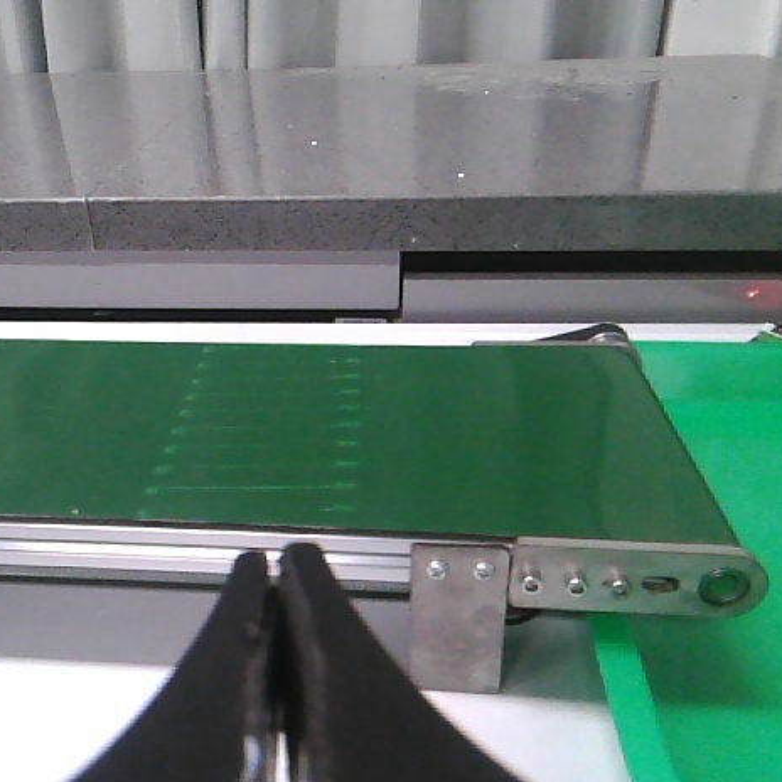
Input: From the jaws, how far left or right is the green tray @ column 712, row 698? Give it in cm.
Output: 15.7 cm to the right
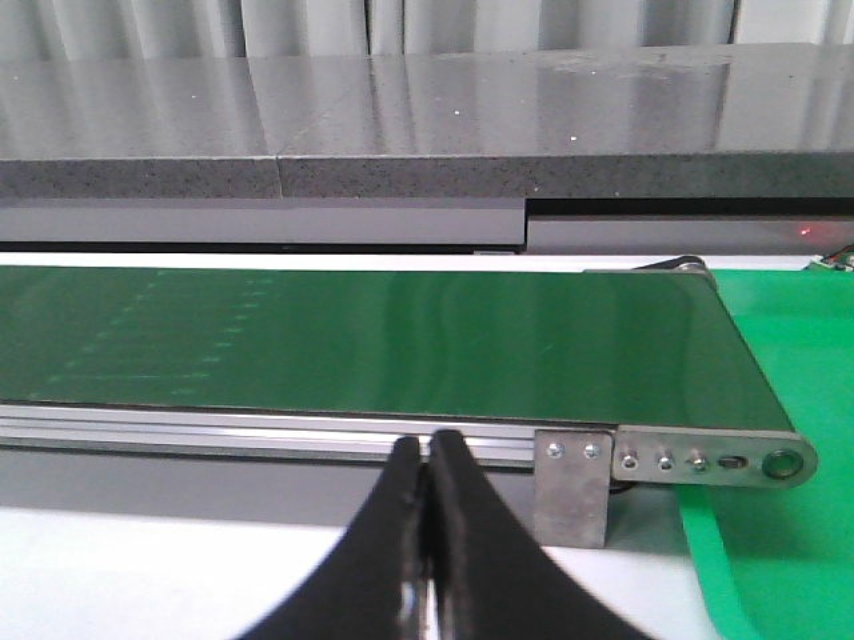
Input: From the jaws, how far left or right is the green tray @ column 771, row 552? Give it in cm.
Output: 15.6 cm to the right
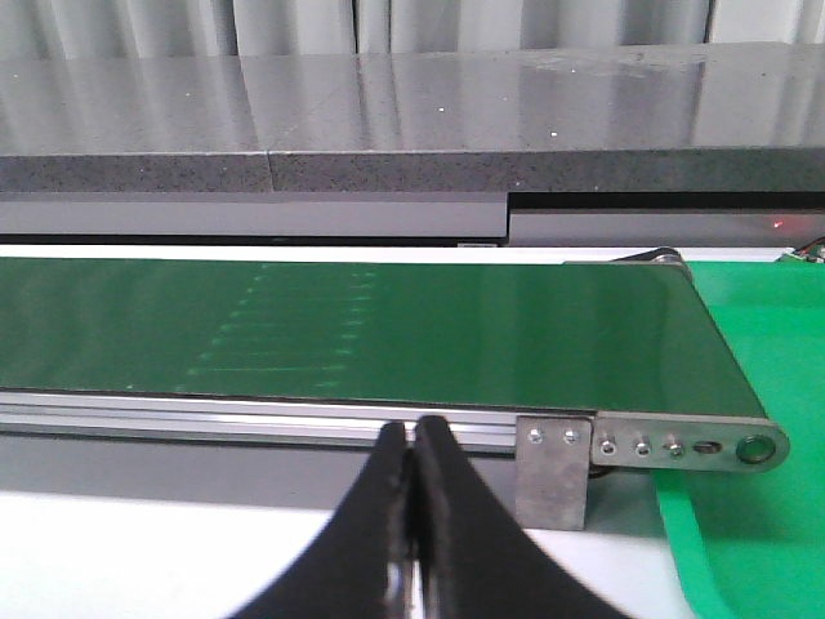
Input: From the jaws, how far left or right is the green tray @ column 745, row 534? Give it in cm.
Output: 15.7 cm to the right
